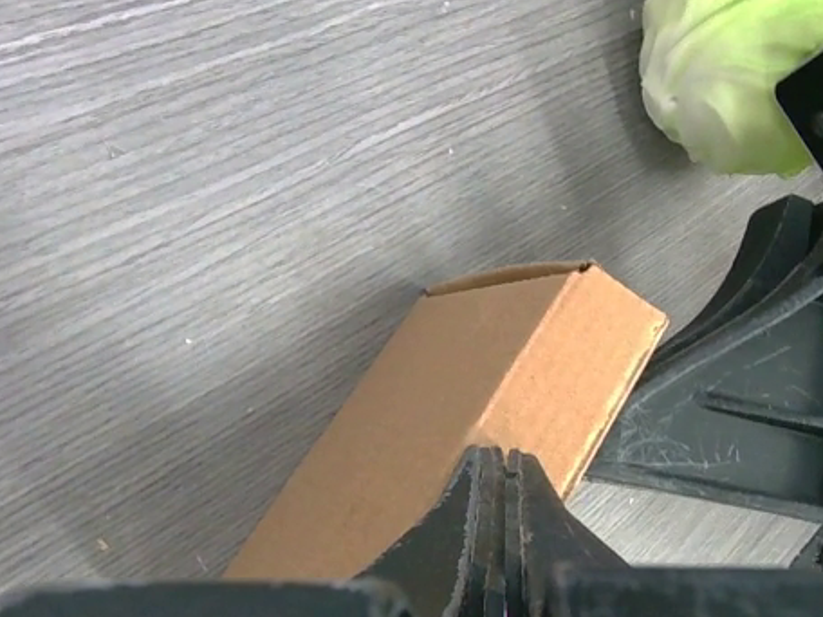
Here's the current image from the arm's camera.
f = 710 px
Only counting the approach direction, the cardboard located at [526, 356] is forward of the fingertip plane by 0.03m.
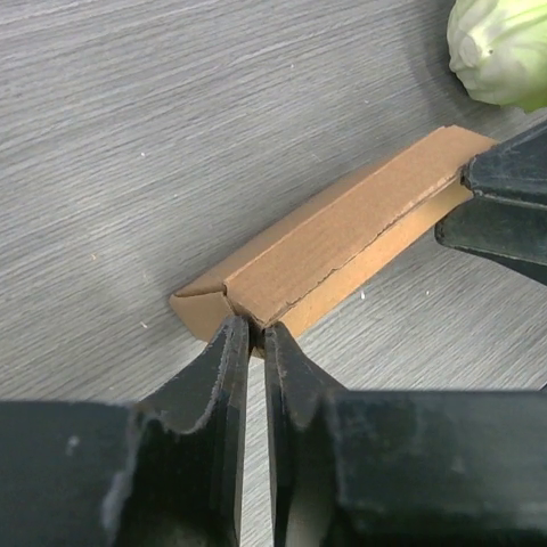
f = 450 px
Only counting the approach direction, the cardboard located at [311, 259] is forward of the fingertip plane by 0.02m.
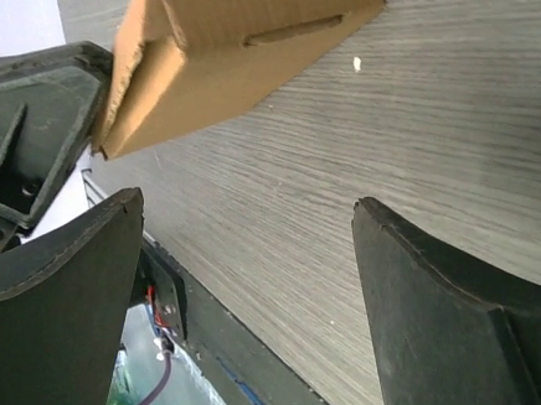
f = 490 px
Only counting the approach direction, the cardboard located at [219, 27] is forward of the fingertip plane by 0.03m.
